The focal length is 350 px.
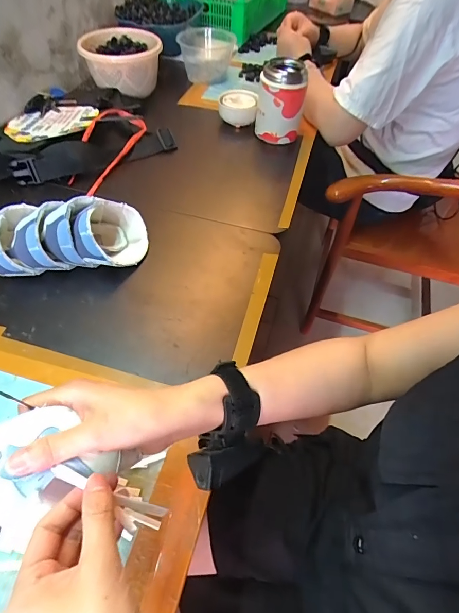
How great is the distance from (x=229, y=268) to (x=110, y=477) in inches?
13.07

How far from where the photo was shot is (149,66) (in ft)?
2.523

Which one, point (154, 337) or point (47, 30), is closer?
point (154, 337)

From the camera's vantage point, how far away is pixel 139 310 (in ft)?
1.572

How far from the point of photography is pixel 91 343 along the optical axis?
453 mm

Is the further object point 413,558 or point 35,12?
point 35,12

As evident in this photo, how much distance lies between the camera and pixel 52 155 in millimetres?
624

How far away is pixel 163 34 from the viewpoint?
88.9 cm

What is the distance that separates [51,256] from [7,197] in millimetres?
232

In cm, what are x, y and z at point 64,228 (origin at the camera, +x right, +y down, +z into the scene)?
(-21.4, -10.0, 45.8)

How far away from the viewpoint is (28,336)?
0.449 m

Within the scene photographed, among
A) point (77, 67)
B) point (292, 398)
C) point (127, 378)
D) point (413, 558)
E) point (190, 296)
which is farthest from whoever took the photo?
point (77, 67)

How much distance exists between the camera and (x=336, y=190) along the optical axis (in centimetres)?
84.3

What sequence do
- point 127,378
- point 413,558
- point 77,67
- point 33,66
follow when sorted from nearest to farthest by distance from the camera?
point 413,558
point 127,378
point 33,66
point 77,67

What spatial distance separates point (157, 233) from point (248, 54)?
889 mm

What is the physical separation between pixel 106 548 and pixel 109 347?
26.8 centimetres

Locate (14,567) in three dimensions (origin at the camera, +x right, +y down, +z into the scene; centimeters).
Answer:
(-18.8, 22.8, 30.9)

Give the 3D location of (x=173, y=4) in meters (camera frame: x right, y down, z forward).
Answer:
(-0.159, -0.853, 0.997)

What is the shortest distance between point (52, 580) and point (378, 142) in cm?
100.9

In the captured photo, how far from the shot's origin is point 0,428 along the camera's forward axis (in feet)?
0.847

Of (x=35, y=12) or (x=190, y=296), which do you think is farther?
(x=35, y=12)

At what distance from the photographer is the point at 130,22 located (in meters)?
0.913

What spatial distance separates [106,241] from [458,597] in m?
0.520
